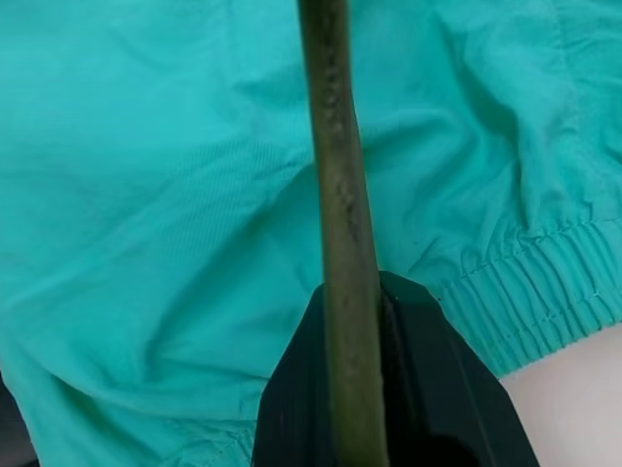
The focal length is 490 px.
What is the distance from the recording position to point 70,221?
11.7cm

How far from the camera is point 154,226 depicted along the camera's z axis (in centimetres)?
11.6

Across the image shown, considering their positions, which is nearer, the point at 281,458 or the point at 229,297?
the point at 281,458

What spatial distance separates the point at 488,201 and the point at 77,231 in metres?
0.10

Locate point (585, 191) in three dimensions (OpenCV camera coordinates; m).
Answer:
(0.064, -0.010, 0.114)

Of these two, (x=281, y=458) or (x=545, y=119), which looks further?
(x=545, y=119)

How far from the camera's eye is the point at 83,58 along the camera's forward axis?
126mm

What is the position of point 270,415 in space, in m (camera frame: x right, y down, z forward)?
(-0.005, 0.024, 0.065)

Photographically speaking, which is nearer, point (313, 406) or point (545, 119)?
point (313, 406)

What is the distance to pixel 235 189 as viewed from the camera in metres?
0.11

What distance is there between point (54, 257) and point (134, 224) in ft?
0.07

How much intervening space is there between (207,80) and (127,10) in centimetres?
3.0

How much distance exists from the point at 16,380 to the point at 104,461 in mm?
30

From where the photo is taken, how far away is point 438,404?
0.203 ft

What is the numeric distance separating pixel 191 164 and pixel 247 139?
0.01 m

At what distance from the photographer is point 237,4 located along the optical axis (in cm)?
12.7

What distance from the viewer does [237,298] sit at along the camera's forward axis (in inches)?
4.52

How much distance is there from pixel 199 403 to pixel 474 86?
100mm

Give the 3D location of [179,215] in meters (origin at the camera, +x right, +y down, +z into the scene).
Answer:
(-0.031, -0.004, 0.115)

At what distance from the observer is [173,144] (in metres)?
0.12

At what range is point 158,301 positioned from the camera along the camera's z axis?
0.11 metres
